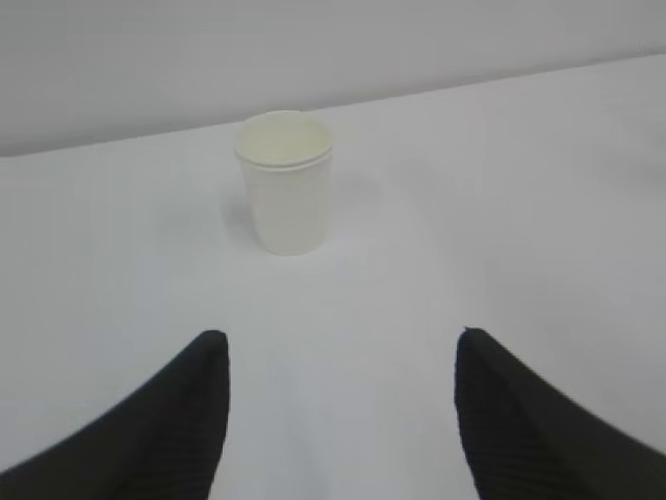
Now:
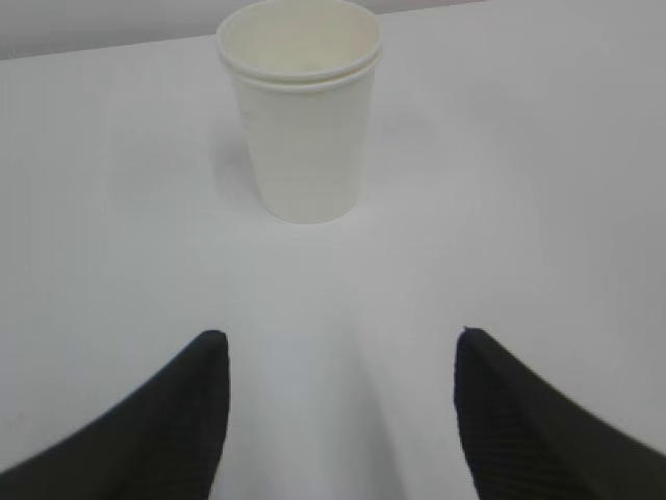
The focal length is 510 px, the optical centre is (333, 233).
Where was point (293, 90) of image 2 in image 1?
[281, 171]
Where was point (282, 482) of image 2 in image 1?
[283, 404]
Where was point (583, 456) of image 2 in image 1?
on the gripper
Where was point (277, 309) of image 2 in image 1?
[274, 310]
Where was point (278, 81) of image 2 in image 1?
[271, 166]
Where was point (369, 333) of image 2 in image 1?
[335, 321]
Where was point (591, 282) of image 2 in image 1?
[477, 284]
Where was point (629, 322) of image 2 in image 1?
[498, 307]
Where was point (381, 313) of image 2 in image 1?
[342, 309]
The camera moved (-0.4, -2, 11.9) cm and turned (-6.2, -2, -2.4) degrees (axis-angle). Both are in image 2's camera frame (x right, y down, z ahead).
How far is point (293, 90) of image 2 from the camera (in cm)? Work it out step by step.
In image 1: (281, 171)
Lens distortion: small
With the camera's turn undone = (281, 171) rotated by (6.2, 2, 2.4) degrees = (302, 112)
Shift in y = 112 - 90 = 22 px
Pixels from centre = 112 - 233 = -121 px
Depth = (focal length * move down - pixels from centre * move ahead) / shift = (510 * (-2) - (-121) * 11.9) / 22 = (-1020 - (-1439.9)) / 22 = 419.9 / 22 = 19.1 cm
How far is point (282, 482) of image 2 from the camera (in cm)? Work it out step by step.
In image 1: (283, 404)
Lens distortion: small
With the camera's turn undone = (283, 404) rotated by (6.2, 2, 2.4) degrees = (296, 342)
Shift in y = 342 - 482 = -140 px
Pixels from centre = 342 - 233 = 109 px
Depth = (focal length * move down - pixels from centre * move ahead) / shift = (510 * (-2) - 109 * 11.9) / (-140) = (-1020 - 1297.1) / (-140) = -2317.1 / (-140) = 16.6 cm
